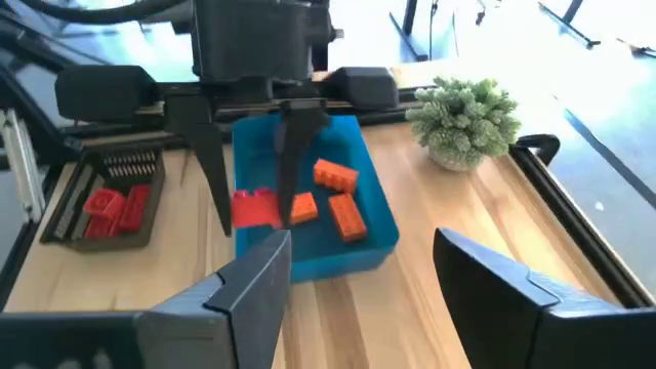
If the fuzzy green plant were picked up and set down at the small orange studded plastic brick @ (350,221), it would have traveled across the image to the left.
In this photo, the way the blue tray @ (324,261) must go, left or right, to reach the fuzzy green plant is right.
Increasing the gripper's distance from the red block @ (253,208) requires a lateral move to the right.
The answer for where the small orange studded plastic brick @ (350,221) is vertically in the image relative to the fuzzy green plant is down.
The vertical direction in the image that takes the gripper away from the blue tray @ (324,261) is up.
the blue tray @ (324,261) is the destination; in depth from the camera, the red block @ (253,208) goes farther
In distance from the camera, the red block @ (253,208) compared with the small orange studded plastic brick @ (350,221) is closer.
The red block @ (253,208) is the target; the vertical direction the fuzzy green plant needs to travel in the image is down.
